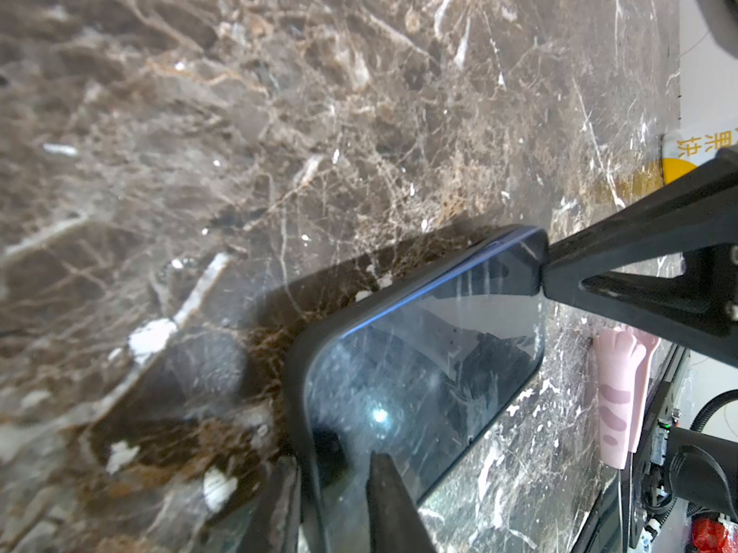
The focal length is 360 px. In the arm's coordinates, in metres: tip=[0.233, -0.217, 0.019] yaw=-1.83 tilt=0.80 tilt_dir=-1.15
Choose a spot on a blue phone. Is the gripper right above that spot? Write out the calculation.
Blue phone: pixel (404, 373)
Going straight down, the gripper lands at: (331, 480)
Gap right in the image: about 0.027 m
Gap up in the image: about 0.022 m
Image right, in the arm's axes = (cos(yaw), sin(yaw)) = (cos(-1.83), sin(-1.83)) = (-0.256, -0.967)
Image up, in the arm's axes = (-sin(yaw), cos(yaw)) = (0.967, -0.256)
Move = gap right * image right + gap up * image up = 0.027 * (-0.256, -0.967) + 0.022 * (0.967, -0.256) = (0.014, -0.032) m
Target = tip + move = (0.233, -0.217) + (0.014, -0.032) = (0.247, -0.249) m
Distance to move = sqrt(0.014^2 + (-0.032)^2) = 0.035 m
Lined up (within 0.02 m)? 0.035 >= 0.02, so no
